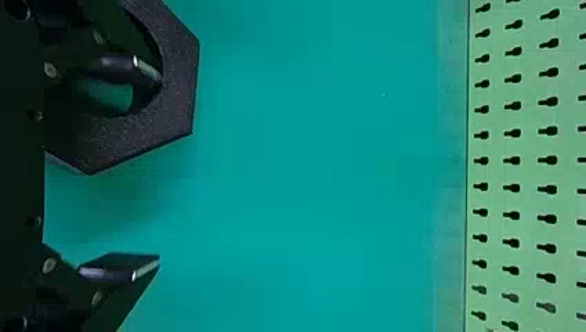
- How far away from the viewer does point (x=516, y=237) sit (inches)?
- 21.0 inches
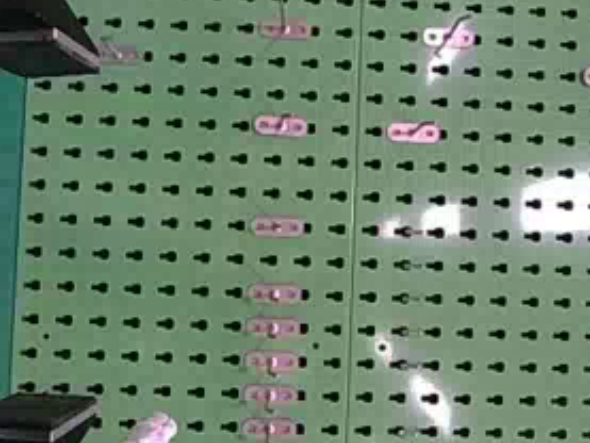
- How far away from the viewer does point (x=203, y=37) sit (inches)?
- 27.8 inches
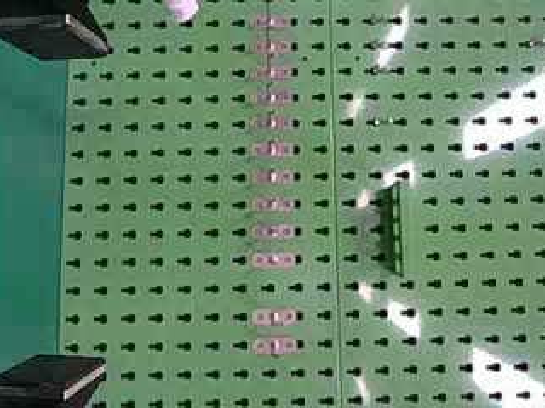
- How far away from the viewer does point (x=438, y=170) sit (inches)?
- 26.0 inches
